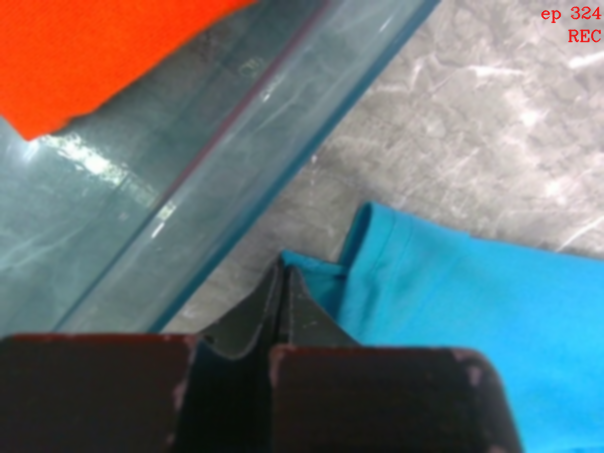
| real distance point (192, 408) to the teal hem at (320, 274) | 11.9 centimetres. |
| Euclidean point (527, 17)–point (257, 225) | 13.3 centimetres. |
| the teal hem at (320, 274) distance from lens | 15.5 centimetres. |
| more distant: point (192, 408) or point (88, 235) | Point (88, 235). |
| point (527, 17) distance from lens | 14.2 centimetres. |
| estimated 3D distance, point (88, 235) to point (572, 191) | 20.9 centimetres. |
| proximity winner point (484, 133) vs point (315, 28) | Point (315, 28). |
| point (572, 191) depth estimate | 17.1 centimetres. |
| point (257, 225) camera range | 14.5 centimetres. |
